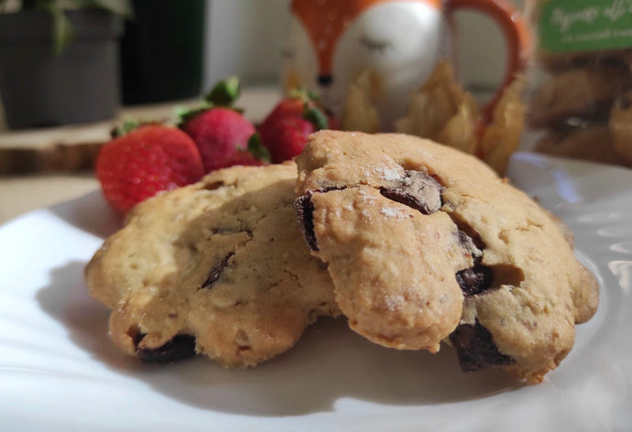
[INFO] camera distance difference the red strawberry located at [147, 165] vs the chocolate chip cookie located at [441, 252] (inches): 4
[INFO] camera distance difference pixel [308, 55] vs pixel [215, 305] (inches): 6
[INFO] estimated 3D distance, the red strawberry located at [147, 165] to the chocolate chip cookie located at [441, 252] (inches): 5
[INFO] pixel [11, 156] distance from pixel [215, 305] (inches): 9
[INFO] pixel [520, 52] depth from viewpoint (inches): 15
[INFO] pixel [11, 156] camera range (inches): 17
